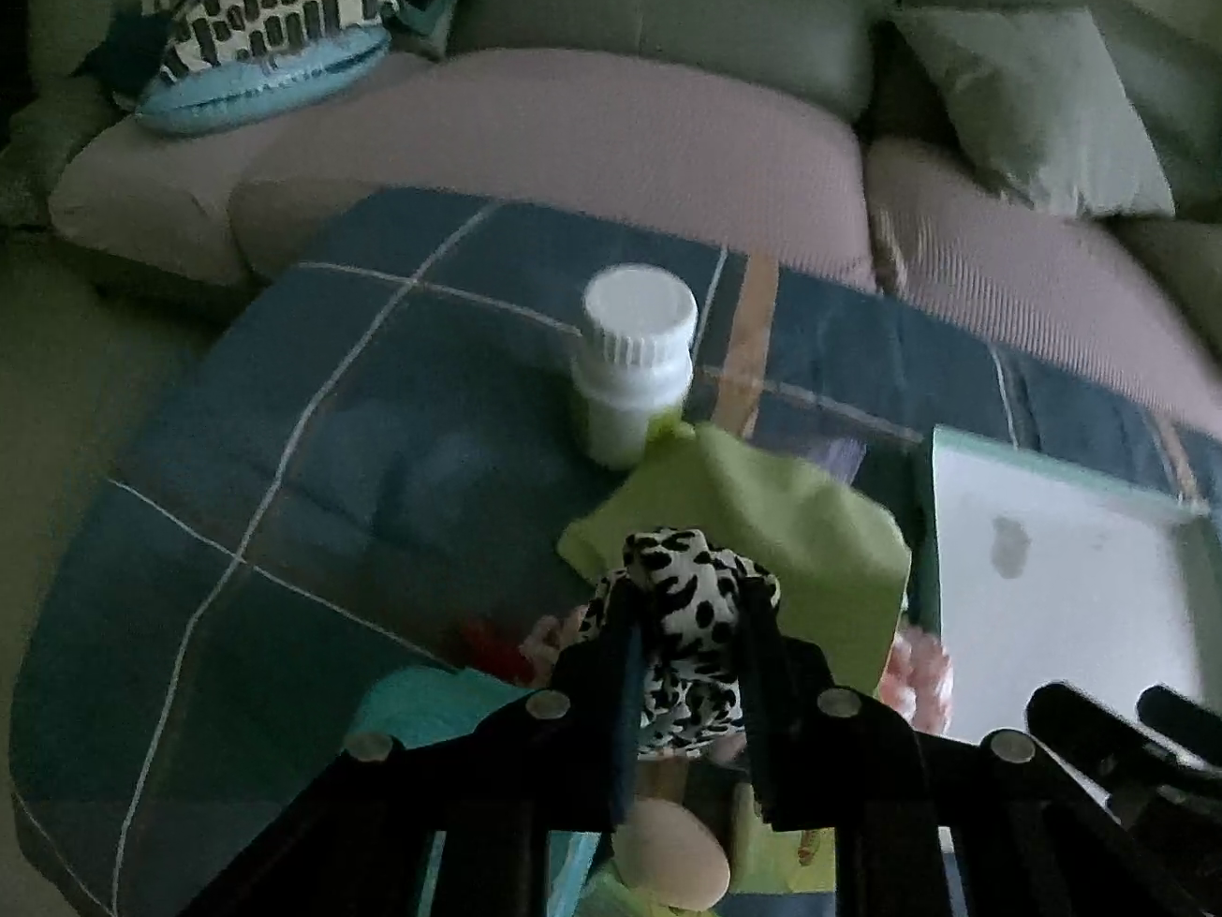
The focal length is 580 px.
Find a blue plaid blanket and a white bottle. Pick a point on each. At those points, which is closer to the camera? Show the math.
Blue plaid blanket: pixel (312, 442), depth ≈ 26.6 cm
White bottle: pixel (637, 367), depth ≈ 24.2 cm
Comparison: 24.2 < 26.6
Closer to the camera: white bottle
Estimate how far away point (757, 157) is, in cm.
58.8
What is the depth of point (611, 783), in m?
0.063
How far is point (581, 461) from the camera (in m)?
0.298
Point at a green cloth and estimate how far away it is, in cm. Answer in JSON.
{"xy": [780, 536], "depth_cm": 21.5}
